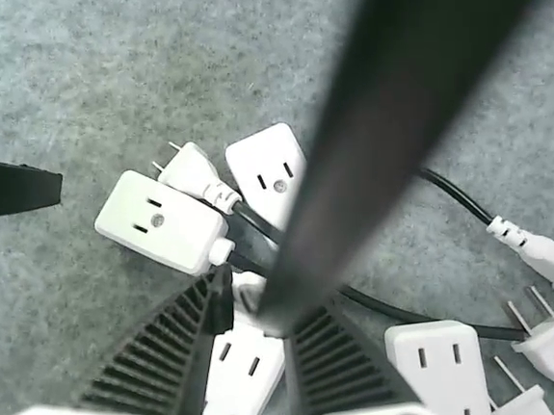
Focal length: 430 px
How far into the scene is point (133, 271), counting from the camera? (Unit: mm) 194
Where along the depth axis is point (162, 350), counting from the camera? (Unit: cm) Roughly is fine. 9
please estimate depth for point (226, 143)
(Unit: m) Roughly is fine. 0.21
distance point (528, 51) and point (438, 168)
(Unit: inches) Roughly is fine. 3
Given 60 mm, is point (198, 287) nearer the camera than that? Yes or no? no
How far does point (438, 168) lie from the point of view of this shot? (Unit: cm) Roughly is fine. 20
